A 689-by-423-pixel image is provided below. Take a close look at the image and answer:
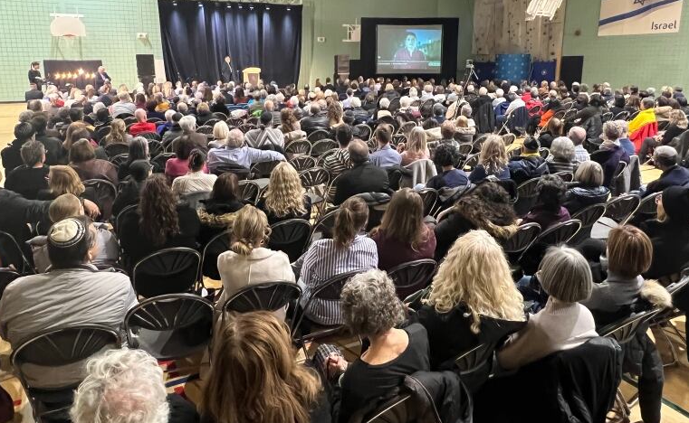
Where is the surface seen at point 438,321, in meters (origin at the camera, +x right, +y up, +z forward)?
(0.46, -0.54, 2.51)

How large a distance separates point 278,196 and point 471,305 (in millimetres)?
2318

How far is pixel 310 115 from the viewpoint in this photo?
10482mm

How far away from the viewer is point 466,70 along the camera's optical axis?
71.3 feet

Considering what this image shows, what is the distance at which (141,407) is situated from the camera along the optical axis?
1513 millimetres

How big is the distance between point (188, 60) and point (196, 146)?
14.4m

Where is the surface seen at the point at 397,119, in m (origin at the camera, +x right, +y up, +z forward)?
(1.11, 1.91, 10.68)

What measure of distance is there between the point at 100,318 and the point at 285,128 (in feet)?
20.6

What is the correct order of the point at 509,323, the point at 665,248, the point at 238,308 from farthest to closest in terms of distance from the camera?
the point at 665,248 → the point at 238,308 → the point at 509,323

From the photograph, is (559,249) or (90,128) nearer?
(559,249)

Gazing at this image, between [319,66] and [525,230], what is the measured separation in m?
19.1

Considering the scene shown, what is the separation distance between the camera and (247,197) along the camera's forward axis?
5458 mm

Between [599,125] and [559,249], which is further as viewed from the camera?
[599,125]

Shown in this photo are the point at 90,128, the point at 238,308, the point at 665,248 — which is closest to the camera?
the point at 238,308

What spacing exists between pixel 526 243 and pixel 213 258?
250 cm

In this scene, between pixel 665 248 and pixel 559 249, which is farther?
pixel 665 248

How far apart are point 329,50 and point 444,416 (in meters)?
21.0

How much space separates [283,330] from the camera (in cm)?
178

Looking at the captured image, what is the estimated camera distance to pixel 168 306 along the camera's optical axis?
9.39 ft

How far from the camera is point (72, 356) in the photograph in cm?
254

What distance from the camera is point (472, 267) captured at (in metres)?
2.54

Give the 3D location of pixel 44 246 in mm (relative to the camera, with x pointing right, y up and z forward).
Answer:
(-1988, -231, 3409)

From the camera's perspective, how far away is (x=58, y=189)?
181 inches
